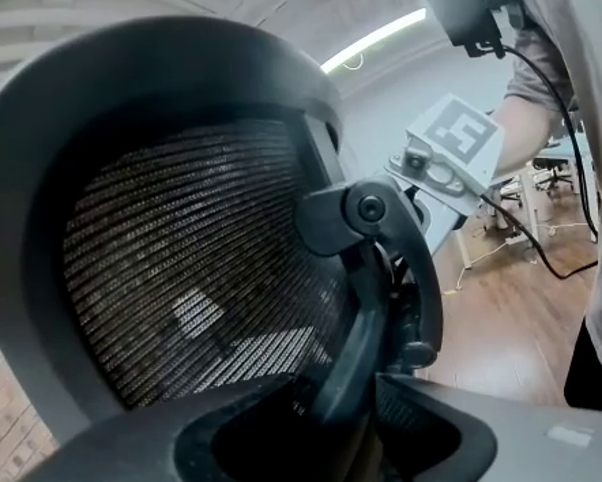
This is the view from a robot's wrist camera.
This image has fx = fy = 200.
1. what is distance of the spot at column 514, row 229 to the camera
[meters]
1.390 m
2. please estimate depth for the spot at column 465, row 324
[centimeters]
96.6 cm
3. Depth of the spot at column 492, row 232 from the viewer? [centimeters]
165.0 cm
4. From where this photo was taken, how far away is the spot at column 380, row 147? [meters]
2.790 m
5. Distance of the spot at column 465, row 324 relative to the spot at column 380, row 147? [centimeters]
264.9 cm
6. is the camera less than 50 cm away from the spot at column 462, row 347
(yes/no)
No
